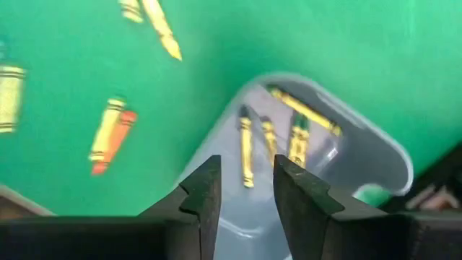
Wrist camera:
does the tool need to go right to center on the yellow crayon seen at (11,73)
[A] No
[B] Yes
A
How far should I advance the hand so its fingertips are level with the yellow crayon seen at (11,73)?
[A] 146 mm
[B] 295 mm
A
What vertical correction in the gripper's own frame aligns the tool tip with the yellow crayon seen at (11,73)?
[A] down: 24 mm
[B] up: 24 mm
B
